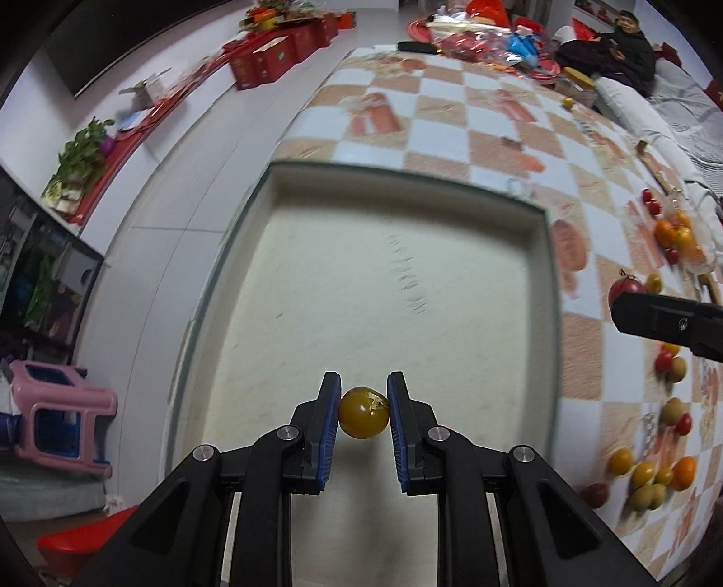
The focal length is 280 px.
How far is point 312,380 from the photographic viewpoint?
0.528 feet

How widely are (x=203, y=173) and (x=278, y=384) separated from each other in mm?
1312

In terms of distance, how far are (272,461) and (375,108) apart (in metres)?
0.33

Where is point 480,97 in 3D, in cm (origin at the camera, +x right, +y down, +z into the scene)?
(15.9, -28.7, 27.5)

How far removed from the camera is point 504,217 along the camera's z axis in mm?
184

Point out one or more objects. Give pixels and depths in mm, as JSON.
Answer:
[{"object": "empty cream tray", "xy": [384, 289], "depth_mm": 179}]

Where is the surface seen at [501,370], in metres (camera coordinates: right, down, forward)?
(0.088, 0.040, 0.160)

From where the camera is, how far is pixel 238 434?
0.15 meters

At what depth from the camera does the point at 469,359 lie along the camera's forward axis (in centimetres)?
16.3

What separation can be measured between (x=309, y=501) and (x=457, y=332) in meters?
0.14

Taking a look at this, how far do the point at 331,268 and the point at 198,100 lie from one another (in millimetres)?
1744

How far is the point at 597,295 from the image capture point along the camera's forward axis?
0.576 feet

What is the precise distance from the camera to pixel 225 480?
0.203 feet

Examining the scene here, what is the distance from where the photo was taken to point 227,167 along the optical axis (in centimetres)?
103.5

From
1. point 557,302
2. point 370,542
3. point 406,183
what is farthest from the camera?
point 406,183

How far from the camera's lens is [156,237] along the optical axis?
0.93 m

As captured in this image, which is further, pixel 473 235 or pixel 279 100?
pixel 279 100

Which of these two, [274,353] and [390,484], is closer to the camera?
[390,484]
